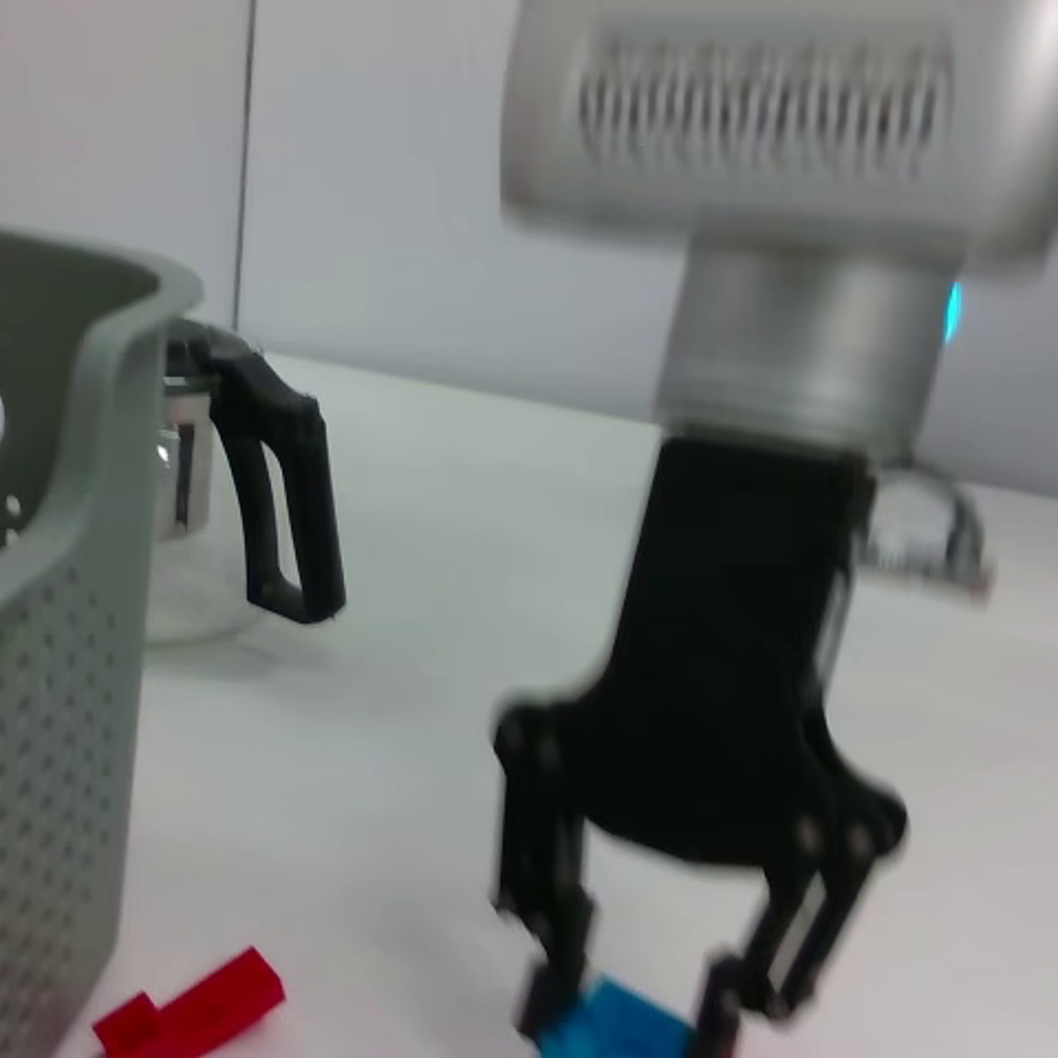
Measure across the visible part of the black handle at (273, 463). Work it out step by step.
Physical size ≈ 11.5 cm
Edge pixels: (241, 339), (315, 623)
Size in the image = √((315 − 241)² + (623 − 339)²) = 293 px
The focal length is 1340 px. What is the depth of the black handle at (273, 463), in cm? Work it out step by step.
Distance from the camera = focal length × physical size ÷ size in the image = 1340 × 11.5 ÷ 293 = 52.6 cm
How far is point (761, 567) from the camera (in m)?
0.28
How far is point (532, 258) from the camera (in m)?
0.87
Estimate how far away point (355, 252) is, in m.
0.90
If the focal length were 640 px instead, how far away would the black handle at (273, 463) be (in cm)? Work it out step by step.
Distance from the camera = focal length × physical size ÷ size in the image = 640 × 11.5 ÷ 293 = 25.1 cm
